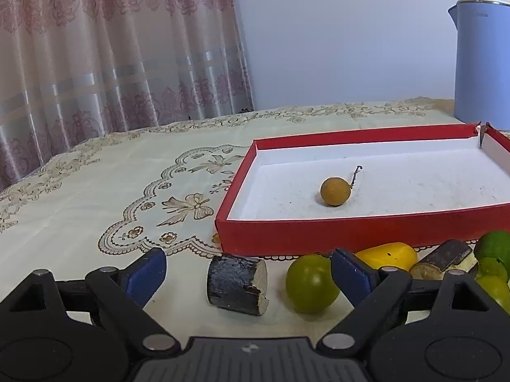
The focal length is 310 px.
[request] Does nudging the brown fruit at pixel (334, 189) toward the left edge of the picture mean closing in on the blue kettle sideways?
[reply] No.
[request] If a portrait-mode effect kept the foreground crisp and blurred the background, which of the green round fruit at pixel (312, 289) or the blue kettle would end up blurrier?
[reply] The blue kettle.
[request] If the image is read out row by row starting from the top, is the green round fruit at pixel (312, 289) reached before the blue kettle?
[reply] No.
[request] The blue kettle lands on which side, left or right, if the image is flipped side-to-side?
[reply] Left.
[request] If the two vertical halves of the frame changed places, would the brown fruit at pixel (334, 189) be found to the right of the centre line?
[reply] No.
